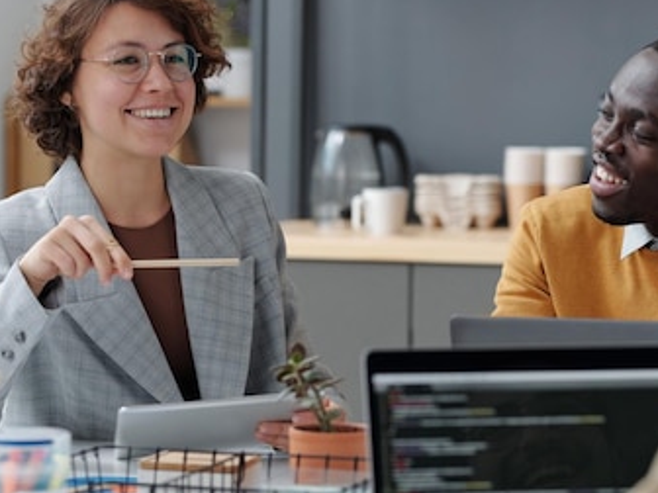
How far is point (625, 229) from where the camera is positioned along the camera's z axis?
2.67 m

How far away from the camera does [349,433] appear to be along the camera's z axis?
2.14 metres

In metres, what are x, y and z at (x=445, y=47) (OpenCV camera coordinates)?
(0.29, -0.49, 4.66)

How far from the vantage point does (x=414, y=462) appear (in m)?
1.64

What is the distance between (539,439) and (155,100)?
1.32 m

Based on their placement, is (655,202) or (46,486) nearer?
(46,486)

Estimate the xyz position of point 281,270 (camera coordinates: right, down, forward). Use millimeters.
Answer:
(-75, 38, 2927)

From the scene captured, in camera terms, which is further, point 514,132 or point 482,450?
point 514,132

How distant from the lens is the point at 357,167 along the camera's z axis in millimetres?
4527

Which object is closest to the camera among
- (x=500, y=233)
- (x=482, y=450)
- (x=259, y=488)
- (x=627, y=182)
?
(x=482, y=450)

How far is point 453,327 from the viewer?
6.96 feet

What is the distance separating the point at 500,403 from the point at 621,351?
13 cm

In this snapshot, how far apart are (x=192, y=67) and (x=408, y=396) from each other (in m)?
1.37

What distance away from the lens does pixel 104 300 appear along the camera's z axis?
8.70 feet

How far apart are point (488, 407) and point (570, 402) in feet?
0.26

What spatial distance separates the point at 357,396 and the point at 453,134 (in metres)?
0.79

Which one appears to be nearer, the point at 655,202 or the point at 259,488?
the point at 259,488

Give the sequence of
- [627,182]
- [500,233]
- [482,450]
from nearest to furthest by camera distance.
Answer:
[482,450], [627,182], [500,233]

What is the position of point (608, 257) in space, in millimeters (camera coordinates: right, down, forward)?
(396, 15, 2670)

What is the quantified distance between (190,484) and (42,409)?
554 millimetres

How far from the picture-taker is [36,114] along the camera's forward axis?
293cm

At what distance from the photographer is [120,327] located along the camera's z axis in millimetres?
2639

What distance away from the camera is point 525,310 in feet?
8.80
